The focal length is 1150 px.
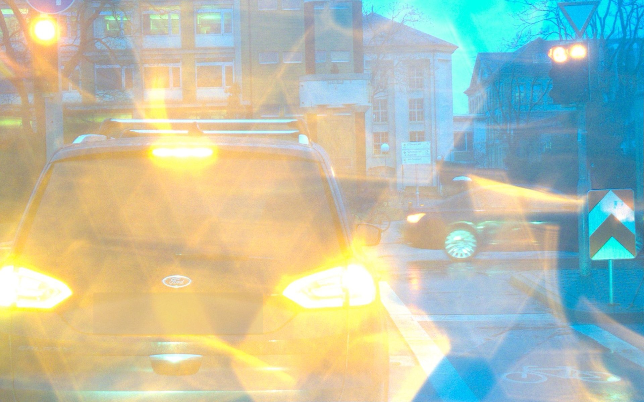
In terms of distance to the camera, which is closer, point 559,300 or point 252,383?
point 252,383

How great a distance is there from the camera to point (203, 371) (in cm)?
470

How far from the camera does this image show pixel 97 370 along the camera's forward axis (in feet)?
15.2

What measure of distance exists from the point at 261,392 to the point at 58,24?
344 inches

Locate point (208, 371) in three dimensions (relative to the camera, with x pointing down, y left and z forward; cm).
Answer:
(71, 45, 469)

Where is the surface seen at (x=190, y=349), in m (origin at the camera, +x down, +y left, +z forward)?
(0.62, 0.53, 4.68)

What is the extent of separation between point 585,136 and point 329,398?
8.37 m

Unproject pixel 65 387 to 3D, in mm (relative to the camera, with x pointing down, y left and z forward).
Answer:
(779, 1044, 4720)

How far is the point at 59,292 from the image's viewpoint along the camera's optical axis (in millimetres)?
4736

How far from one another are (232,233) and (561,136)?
27.4 feet

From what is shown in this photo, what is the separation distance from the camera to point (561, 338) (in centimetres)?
1241

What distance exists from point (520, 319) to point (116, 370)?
27.8 feet

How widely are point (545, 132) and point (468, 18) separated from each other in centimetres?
355

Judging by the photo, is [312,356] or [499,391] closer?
[312,356]

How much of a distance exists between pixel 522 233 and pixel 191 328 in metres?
8.32

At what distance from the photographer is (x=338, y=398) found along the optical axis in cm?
472

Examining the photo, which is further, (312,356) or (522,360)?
(522,360)

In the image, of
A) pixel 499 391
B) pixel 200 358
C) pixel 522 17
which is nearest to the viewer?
pixel 200 358

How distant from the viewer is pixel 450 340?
41.5ft

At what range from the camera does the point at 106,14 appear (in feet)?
41.6

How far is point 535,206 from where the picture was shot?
12.6 metres

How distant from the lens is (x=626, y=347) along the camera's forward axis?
1047 cm

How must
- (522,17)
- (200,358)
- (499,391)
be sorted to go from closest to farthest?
(200,358) < (499,391) < (522,17)
